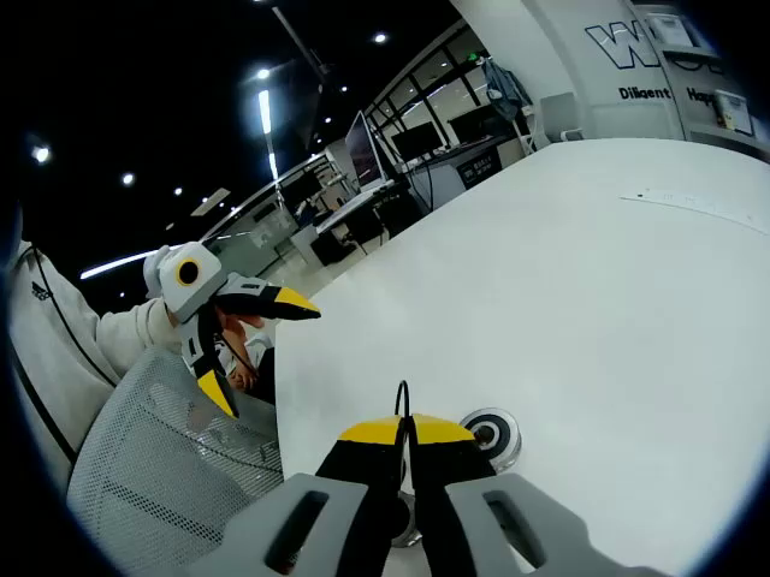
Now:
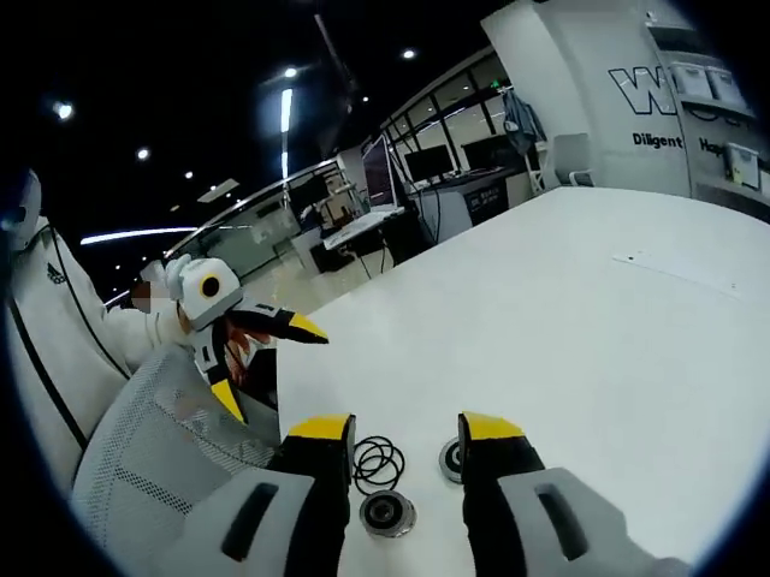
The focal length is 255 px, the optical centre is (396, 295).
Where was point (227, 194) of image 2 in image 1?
[221, 203]
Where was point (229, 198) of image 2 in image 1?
[223, 208]
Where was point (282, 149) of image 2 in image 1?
[268, 151]
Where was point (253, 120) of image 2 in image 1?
[235, 123]
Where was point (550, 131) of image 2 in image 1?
[535, 95]
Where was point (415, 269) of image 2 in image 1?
[412, 238]
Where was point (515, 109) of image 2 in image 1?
[496, 77]
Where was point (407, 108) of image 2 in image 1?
[388, 92]
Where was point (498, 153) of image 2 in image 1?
[486, 122]
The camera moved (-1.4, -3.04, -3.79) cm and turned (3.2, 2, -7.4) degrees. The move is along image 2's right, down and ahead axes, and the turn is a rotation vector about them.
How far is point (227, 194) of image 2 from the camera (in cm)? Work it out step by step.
Match in image 1: (221, 203)
Lens distortion: too large to triangulate
Depth by eye ≈ 436.3 cm
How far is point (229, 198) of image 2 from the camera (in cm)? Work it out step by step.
Match in image 1: (223, 208)
Lens distortion: too large to triangulate
Depth by eye ≈ 445.9 cm
